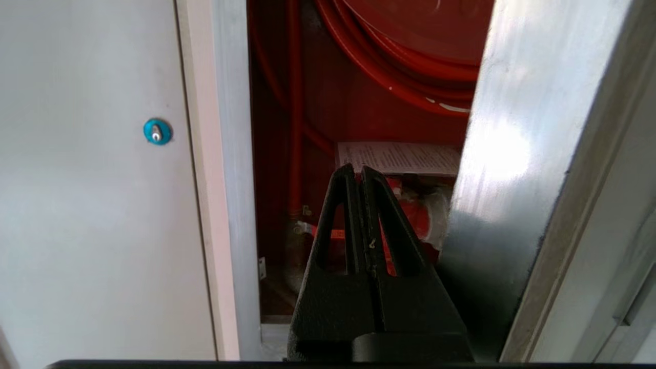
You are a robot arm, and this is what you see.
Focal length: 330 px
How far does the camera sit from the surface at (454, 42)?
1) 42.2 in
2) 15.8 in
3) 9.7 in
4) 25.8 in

2)

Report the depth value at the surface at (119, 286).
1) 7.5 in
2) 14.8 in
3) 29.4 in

3)

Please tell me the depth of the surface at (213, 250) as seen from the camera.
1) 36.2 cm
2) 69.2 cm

2)

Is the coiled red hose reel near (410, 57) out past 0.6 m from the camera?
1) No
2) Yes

1)

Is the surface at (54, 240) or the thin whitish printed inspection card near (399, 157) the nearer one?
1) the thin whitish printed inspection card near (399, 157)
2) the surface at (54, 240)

1)

